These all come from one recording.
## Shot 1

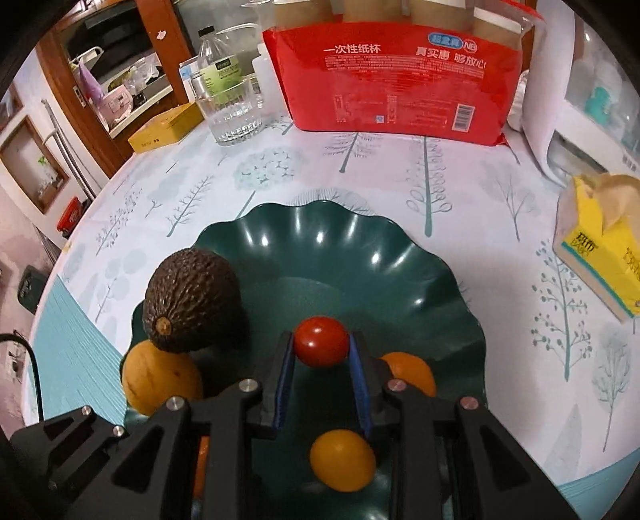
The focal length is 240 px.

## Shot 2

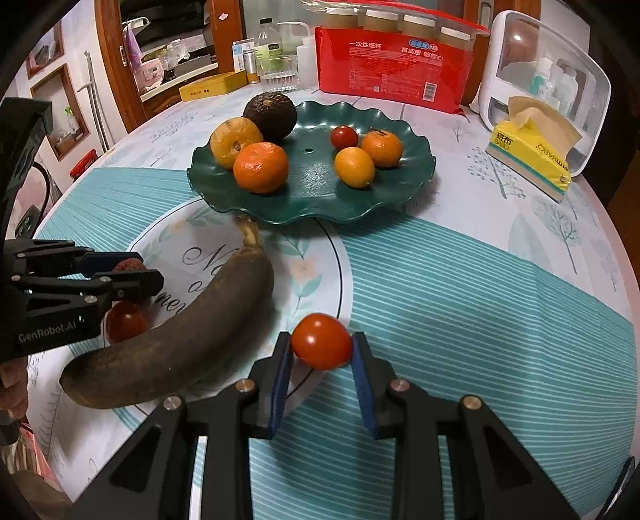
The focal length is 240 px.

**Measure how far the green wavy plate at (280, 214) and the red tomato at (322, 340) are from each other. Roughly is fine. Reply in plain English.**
9 cm or so.

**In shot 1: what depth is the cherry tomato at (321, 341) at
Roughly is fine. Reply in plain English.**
That's 11 cm.

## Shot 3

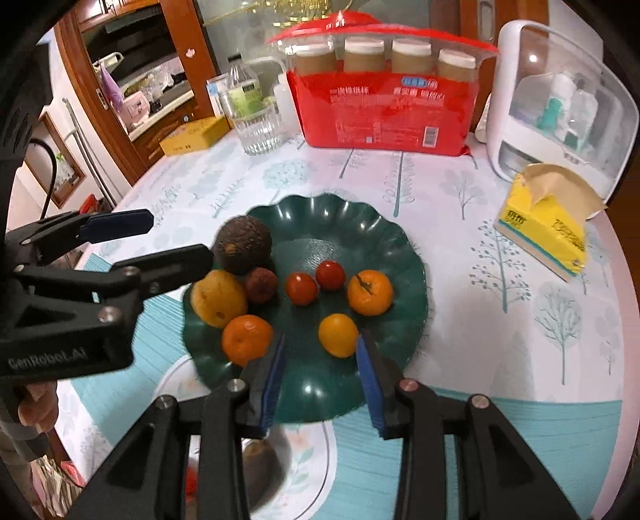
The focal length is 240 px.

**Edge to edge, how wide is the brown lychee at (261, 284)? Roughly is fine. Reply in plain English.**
Roughly 3 cm.

